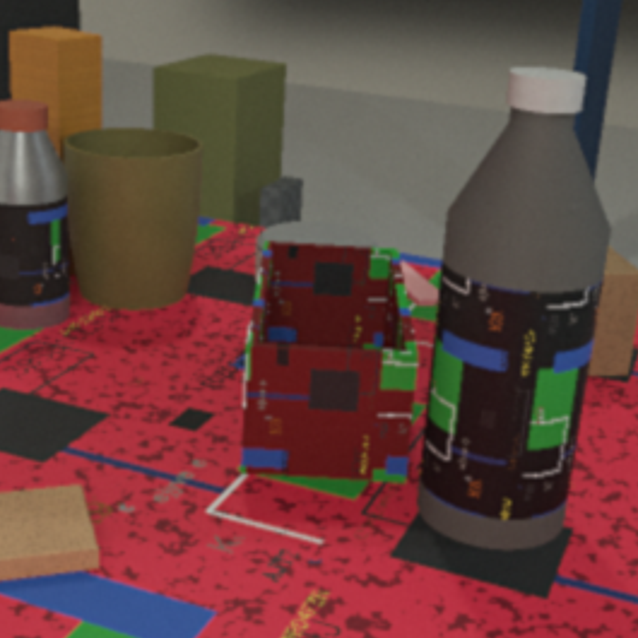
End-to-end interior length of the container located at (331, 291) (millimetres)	152 mm
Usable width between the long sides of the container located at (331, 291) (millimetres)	69 mm
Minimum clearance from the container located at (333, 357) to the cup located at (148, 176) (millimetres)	76 mm
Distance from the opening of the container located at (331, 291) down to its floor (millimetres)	61 mm
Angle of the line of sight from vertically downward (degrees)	69°
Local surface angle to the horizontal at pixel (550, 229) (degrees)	62°
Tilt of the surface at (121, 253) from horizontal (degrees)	84°
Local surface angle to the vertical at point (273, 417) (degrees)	0°
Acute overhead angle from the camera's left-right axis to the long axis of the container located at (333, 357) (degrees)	90°
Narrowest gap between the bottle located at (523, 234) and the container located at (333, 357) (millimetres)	9 mm
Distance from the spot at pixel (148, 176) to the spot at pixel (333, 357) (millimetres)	232 mm
